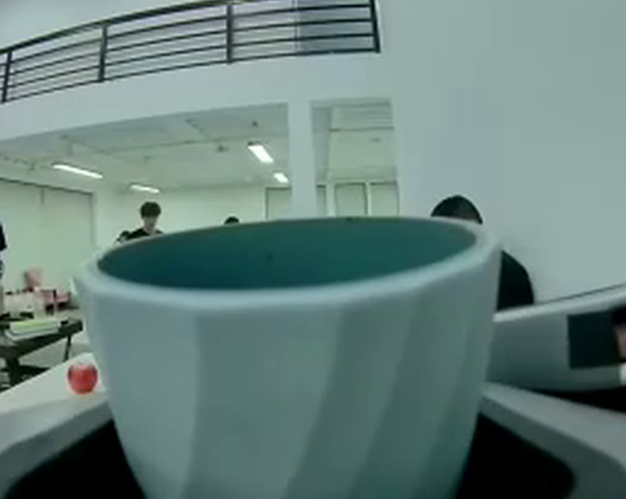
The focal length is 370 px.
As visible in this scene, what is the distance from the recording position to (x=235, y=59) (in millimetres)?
3354

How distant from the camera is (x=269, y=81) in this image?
10.631ft

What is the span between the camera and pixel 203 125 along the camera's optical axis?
4.02 metres

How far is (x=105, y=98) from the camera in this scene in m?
3.35

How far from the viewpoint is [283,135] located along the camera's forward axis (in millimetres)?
4711

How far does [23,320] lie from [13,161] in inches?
199.27

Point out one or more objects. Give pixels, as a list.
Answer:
- pale grey-green cup (293, 422)

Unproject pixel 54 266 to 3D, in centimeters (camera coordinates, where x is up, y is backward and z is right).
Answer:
(-43.6, -624.0, -500.4)

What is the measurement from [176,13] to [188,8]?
0.536ft

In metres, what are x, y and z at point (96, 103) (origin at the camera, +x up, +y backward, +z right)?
(1.536, -3.358, -2.325)

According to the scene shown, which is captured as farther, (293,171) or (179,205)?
(179,205)

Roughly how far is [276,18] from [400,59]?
1.54 m

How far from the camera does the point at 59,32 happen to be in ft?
11.26

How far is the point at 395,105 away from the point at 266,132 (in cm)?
194.4

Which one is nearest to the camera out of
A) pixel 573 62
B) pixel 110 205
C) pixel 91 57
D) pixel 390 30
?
pixel 573 62

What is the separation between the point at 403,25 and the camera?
2481 mm

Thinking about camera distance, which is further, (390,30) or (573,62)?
(390,30)

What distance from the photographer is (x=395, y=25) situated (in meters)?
2.70
